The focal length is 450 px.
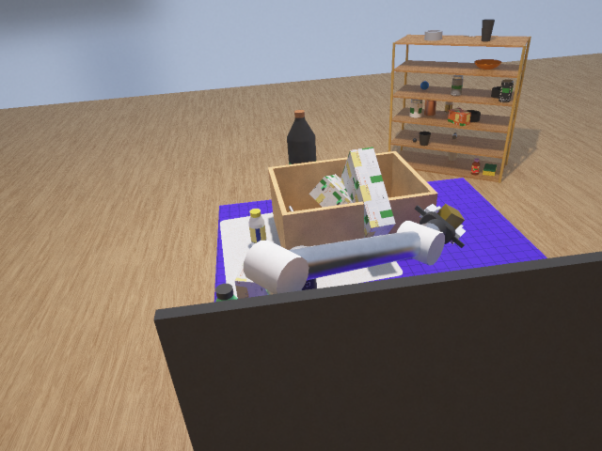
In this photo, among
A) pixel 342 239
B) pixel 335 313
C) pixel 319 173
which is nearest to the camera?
pixel 335 313

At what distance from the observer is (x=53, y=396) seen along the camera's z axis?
1.66 metres

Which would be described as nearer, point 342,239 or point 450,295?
point 450,295

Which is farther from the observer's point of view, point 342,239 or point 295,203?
point 295,203

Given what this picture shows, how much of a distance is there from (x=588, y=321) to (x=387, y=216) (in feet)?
1.69

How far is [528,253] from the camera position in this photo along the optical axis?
1.20 m

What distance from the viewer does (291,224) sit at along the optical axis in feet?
3.67

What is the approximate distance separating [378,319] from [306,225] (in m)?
0.53

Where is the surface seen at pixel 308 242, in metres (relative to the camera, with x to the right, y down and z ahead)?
(0.018, 0.044, 1.155)

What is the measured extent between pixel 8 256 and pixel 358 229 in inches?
86.84

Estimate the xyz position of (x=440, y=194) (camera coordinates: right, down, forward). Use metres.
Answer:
(0.465, -0.105, 1.506)

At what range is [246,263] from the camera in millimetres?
645

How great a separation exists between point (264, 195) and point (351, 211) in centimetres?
184.6

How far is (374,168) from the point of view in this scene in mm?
1159

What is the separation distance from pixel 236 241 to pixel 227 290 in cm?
56.8

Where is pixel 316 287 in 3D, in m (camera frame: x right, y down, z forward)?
(0.037, 0.148, 1.086)

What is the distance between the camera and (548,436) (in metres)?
0.83

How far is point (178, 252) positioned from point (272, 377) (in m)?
1.88

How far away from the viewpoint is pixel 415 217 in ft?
3.86

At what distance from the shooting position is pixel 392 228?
118.1 centimetres

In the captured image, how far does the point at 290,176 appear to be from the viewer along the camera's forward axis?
1.37m

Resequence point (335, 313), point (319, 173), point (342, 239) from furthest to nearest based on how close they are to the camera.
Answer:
point (319, 173) > point (342, 239) > point (335, 313)
